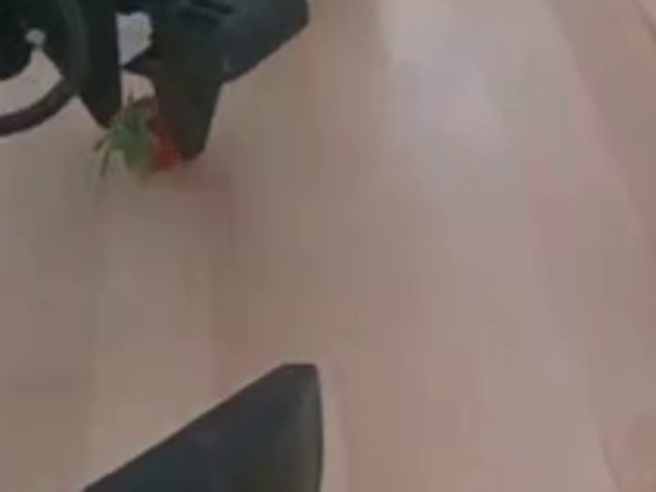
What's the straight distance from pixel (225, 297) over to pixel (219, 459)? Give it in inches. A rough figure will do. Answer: It comes to 14 in.
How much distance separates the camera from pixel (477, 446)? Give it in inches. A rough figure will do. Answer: 15 in, roughly.
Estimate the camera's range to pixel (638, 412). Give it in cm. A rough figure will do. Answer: I'd estimate 37 cm.
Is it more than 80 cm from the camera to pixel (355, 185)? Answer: no
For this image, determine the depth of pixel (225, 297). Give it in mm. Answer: 444 mm.
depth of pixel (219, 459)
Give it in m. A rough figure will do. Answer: 0.08 m.
